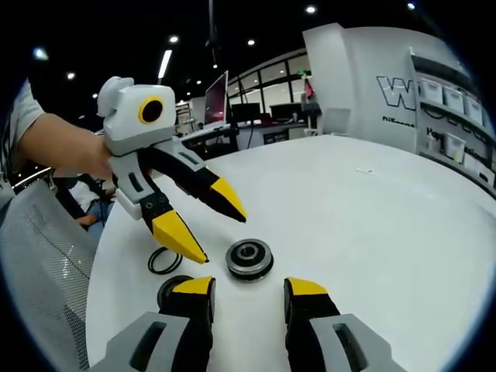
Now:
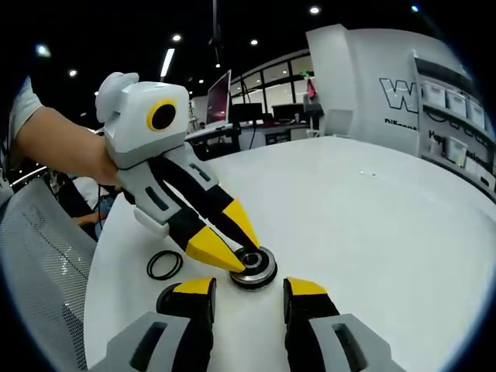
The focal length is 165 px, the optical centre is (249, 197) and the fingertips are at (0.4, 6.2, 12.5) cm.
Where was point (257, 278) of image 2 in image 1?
[254, 269]
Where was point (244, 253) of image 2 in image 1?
[241, 245]
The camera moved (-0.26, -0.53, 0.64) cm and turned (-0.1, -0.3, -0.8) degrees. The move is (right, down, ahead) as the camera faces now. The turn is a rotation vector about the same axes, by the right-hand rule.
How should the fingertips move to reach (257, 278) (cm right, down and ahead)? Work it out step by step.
Same point in image 1: (254, 269)
Lens distortion: small
Without the rotation = (254, 269) rotated by (0.1, 0.3, 0.8) degrees = (254, 269)
Disparity in y = 269 - 278 = -9 px, too small to triangulate
Estimated depth ≈ 11.9 cm
Right of the camera ≈ 0.7 cm
Down from the camera ≈ 6.4 cm
Offset = (right, down, depth) - fingertips = (0.7, 6.4, 11.9) - (0.4, 6.2, 12.5) = (0.3, 0.2, -0.6) cm
Is that point where the fingertips would close? yes
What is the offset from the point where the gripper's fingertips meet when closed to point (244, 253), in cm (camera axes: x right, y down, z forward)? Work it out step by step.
Same point in image 1: (241, 245)
Lens distortion: small
Without the rotation = (241, 245) rotated by (0.1, 0.3, 0.8) degrees = (241, 245)
Disparity in y = 245 - 253 = -8 px, too small to triangulate
Estimated depth ≈ 14.2 cm
Right of the camera ≈ -0.5 cm
Down from the camera ≈ 5.0 cm
Offset = (right, down, depth) - fingertips = (-0.5, 5.0, 14.2) - (0.4, 6.2, 12.5) = (-0.9, -1.2, 1.7) cm
Is that point where the fingertips would close? no
